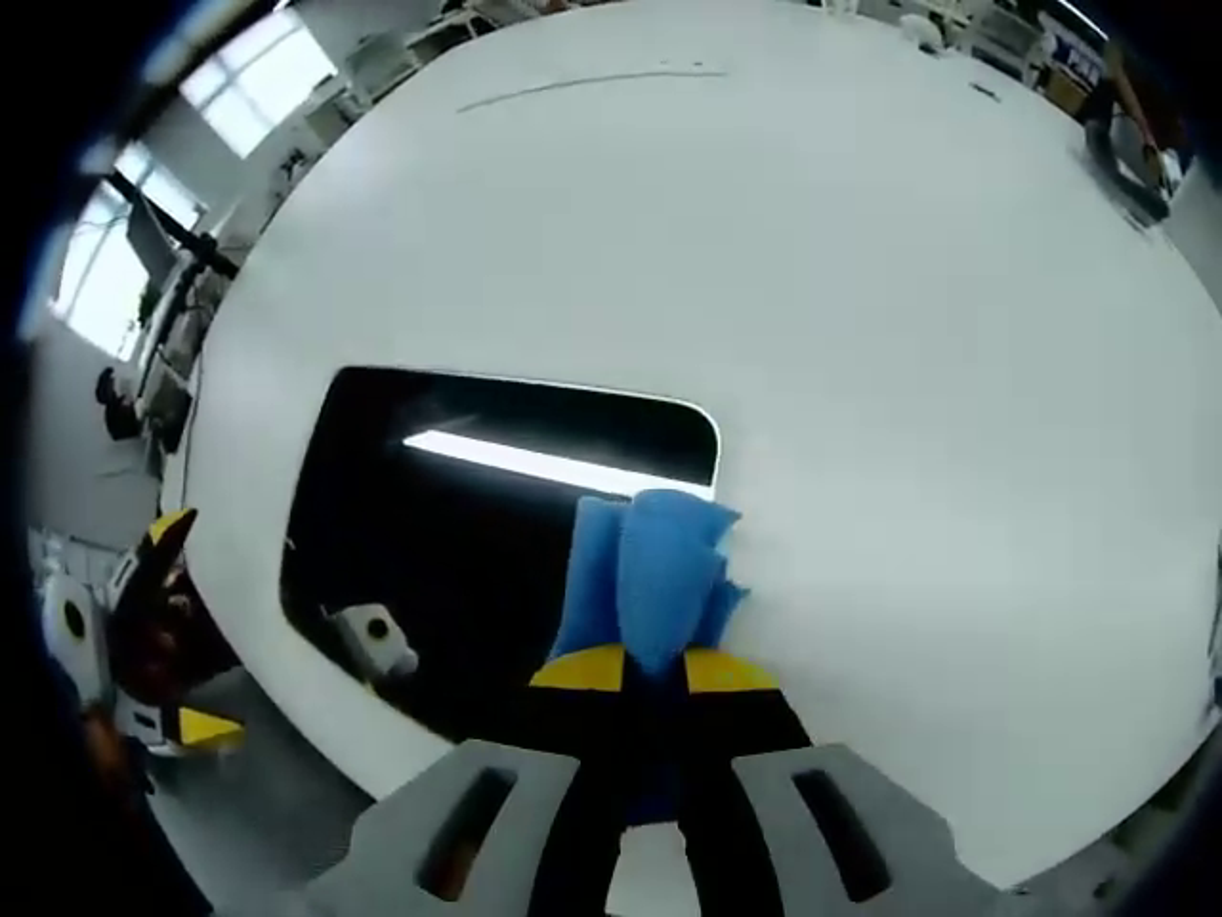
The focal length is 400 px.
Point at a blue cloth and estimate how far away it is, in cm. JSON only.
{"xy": [646, 587], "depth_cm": 10.3}
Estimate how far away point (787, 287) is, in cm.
16.0
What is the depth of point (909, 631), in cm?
11.8
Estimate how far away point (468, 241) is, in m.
0.206
